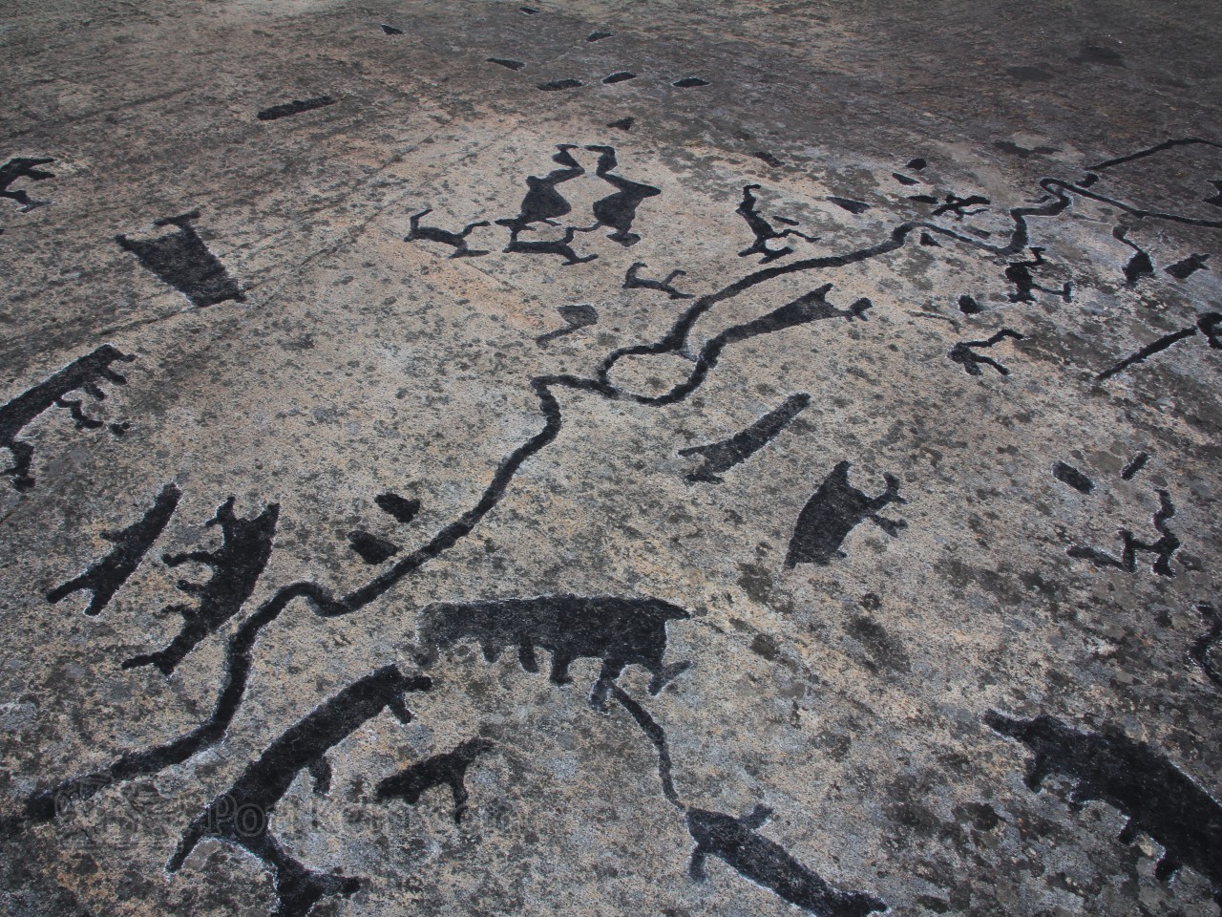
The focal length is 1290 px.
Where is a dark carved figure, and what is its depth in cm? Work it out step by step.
Position in the image: (559, 634)
Edge pixels: (420, 625), (689, 664)
Span in pixels = sqrt((689 - 420)^2 + (664 - 625)^2) = 272 px
Real span ≈ 43.0 cm
Distance from the camera = focal length * real span / span in pixels = 1290 * 43.0 / 272 = 203.9 cm
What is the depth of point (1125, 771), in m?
1.941
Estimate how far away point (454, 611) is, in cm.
205.7
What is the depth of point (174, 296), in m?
2.619
